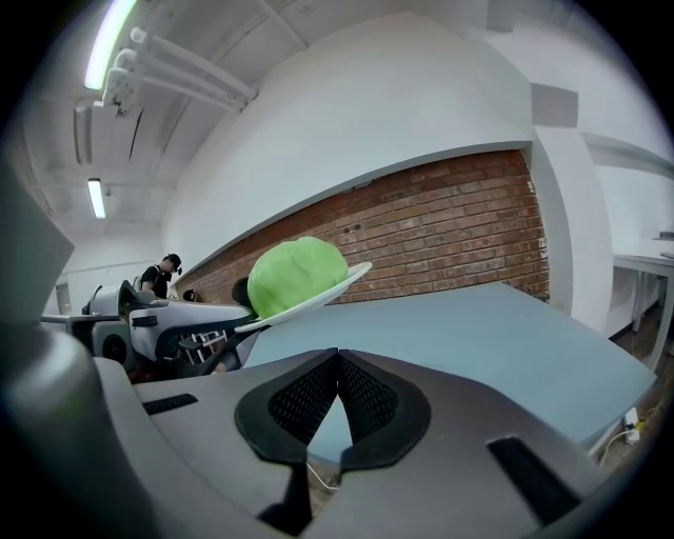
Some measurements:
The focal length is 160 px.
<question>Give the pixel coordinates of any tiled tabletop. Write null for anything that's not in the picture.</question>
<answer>null</answer>
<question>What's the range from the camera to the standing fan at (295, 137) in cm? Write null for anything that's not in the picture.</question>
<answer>null</answer>
<question>How far away does the tabletop at (474, 327) sit from the point where this was shot in cm? Write null for anything that's not in the picture.</question>
<answer>35.4</answer>
